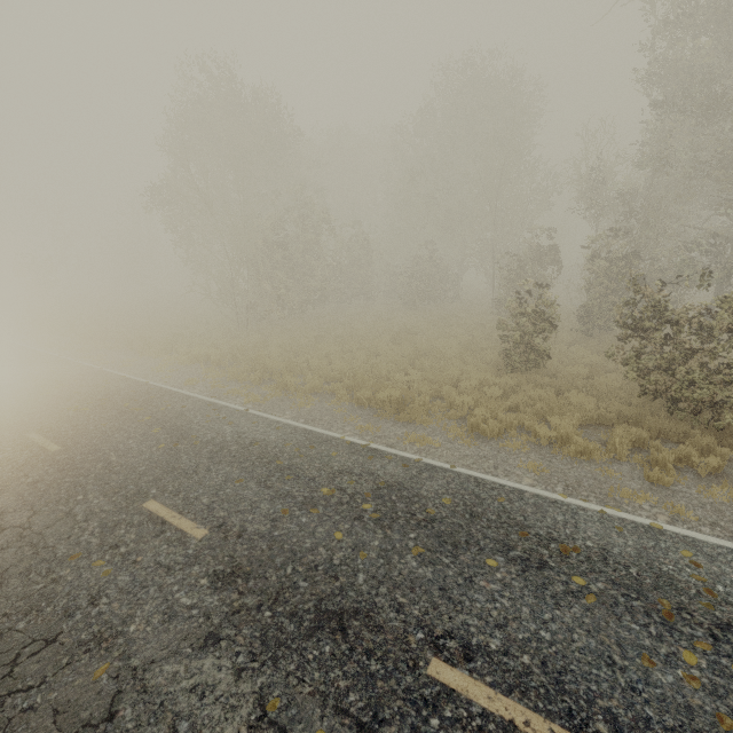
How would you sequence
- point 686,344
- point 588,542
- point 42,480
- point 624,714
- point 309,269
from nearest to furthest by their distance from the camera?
point 624,714
point 588,542
point 42,480
point 686,344
point 309,269

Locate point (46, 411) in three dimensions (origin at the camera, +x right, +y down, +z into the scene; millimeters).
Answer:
(-8598, 1215, 9844)

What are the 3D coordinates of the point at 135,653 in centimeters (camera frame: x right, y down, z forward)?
(-239, 297, 379)

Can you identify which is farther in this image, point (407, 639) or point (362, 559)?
point (362, 559)

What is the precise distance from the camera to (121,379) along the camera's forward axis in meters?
12.6

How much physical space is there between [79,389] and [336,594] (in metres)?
11.4

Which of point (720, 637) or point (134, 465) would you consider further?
point (134, 465)

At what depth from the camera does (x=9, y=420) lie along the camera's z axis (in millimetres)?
9312

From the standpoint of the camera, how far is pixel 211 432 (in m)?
8.55

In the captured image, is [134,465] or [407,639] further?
[134,465]

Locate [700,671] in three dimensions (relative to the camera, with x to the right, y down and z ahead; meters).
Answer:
(3.18, 2.91, 3.50)

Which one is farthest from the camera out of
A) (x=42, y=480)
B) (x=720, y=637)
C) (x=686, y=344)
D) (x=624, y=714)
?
(x=686, y=344)

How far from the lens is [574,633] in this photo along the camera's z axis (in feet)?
12.7

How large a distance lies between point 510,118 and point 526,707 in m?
31.8

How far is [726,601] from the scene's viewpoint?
4215 millimetres

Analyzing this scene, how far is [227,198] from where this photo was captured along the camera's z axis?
26.3m

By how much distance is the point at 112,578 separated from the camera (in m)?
4.67

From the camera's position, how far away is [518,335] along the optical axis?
1090 centimetres

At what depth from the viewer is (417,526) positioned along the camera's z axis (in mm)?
5449

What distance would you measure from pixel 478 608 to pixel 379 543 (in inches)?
58.2

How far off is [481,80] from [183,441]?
29978mm

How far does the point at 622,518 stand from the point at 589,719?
129 inches

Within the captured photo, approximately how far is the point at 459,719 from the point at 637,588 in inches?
109
